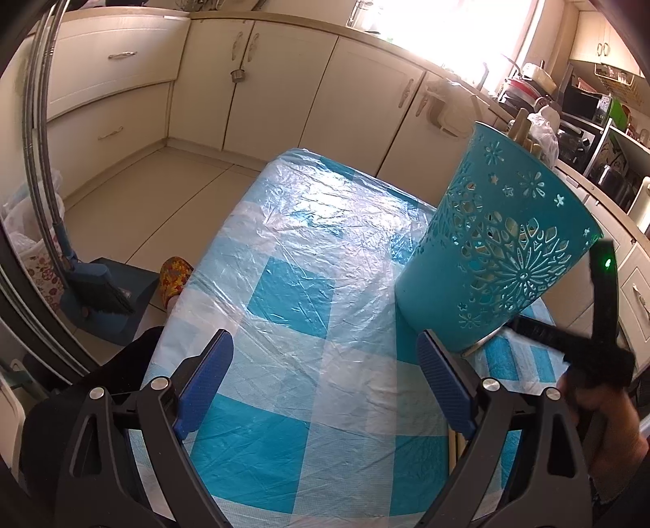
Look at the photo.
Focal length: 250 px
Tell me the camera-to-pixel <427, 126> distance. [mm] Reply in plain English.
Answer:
854 mm.
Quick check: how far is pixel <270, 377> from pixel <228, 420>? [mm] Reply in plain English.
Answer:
I'd say 36 mm.
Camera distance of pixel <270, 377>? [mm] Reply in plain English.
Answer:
Somewhere near 129 mm.
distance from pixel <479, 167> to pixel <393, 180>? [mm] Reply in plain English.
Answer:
It's about 1008 mm.
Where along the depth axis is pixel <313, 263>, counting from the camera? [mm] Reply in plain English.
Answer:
About 207 mm from the camera.
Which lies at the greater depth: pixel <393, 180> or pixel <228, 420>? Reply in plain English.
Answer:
That would be pixel <393, 180>.
